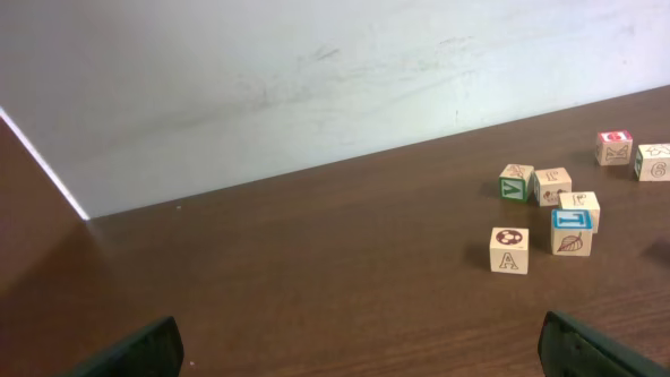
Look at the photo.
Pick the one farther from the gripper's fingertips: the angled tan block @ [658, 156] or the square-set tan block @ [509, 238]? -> The angled tan block.
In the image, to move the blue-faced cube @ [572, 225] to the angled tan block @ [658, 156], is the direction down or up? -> Up.
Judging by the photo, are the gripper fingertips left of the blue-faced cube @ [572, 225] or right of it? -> Left.
